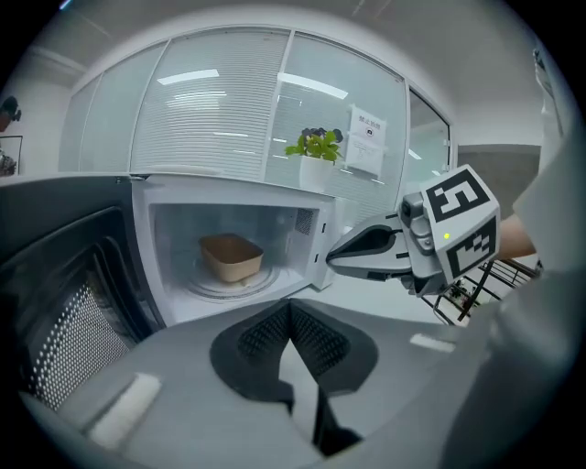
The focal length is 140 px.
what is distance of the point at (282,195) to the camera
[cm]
20.4
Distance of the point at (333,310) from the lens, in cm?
28.1
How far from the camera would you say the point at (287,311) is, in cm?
9.7
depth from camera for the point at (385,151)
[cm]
85.2
